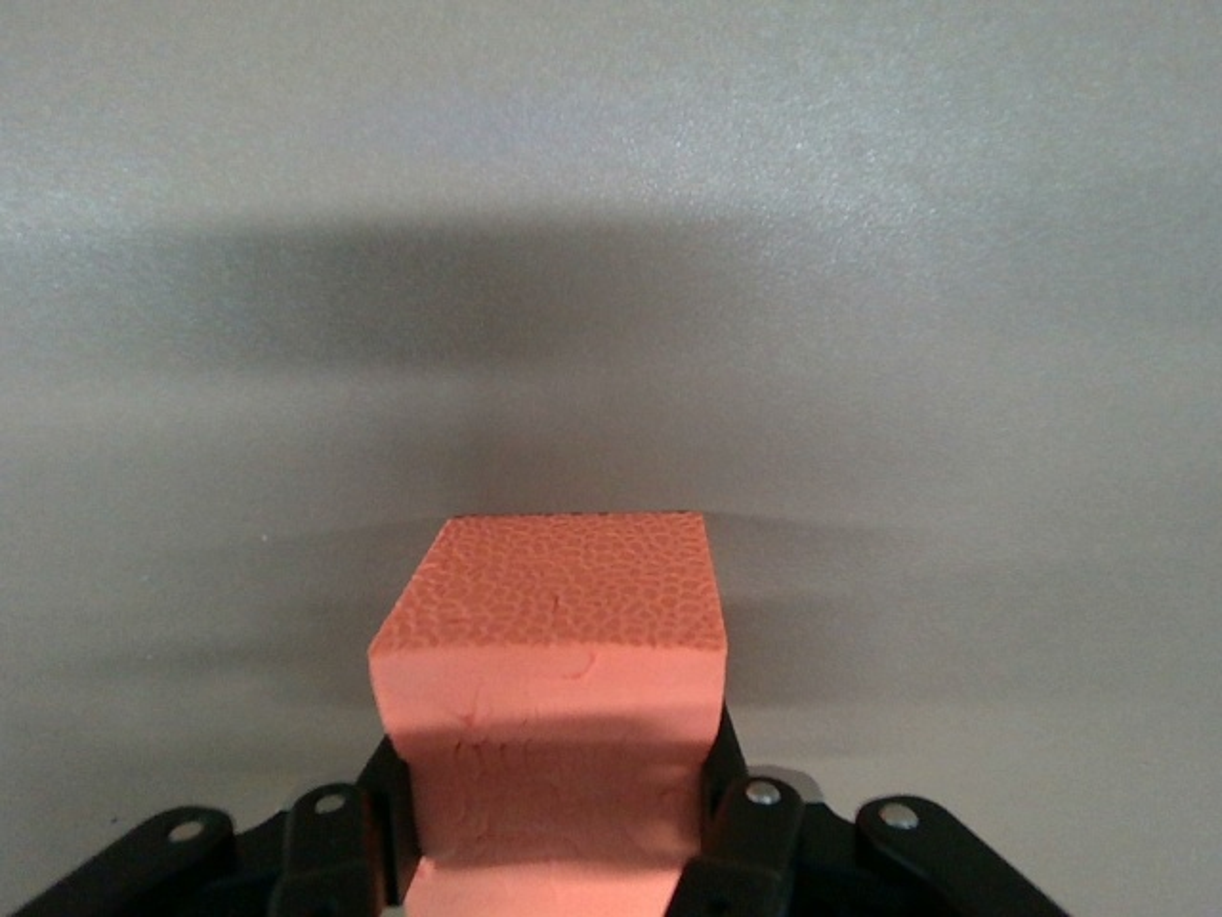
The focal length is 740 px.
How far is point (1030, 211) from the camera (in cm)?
15.5
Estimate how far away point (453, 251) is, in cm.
16.1
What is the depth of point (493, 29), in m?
0.147
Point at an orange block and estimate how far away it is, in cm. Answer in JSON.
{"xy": [548, 650], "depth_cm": 12.1}
